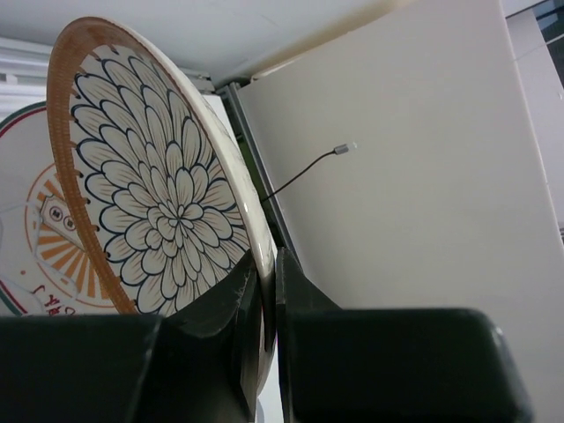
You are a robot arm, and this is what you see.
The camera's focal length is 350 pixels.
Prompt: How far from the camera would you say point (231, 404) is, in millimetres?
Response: about 69mm

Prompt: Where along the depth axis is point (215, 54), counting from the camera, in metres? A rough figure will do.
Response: about 0.69m

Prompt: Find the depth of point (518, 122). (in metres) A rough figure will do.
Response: about 0.72m

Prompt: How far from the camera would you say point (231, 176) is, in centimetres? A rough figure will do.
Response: about 12cm

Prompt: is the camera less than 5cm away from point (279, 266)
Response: no

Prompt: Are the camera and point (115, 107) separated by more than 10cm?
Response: yes

